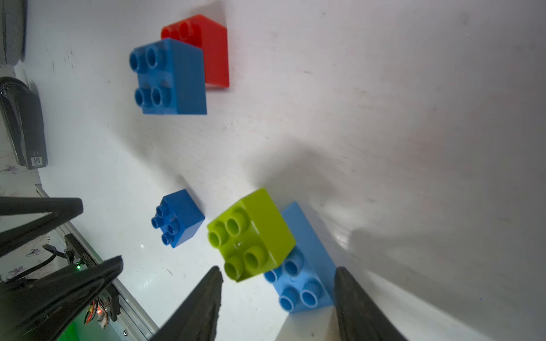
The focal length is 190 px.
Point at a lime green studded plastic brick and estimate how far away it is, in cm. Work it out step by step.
Location: (251, 236)
Opposite edges: (221, 254), (283, 219)
Apparent size = sqrt((283 - 221)**2 + (254 - 219)**2) = 71 px
True size ~ 3.5 cm
Depth = focal length * true size / apparent size = 190 * 3.5 / 71 = 9.4 cm
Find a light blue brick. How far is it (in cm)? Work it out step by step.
Location: (302, 280)
Opposite edges: (266, 279), (324, 247)
Apparent size = sqrt((324 - 266)**2 + (279 - 247)**2) = 66 px
True size ~ 3.6 cm
Depth = focal length * true size / apparent size = 190 * 3.6 / 66 = 10.4 cm
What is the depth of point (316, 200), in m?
0.11
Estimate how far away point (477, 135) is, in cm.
7.0
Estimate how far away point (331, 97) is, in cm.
9.0
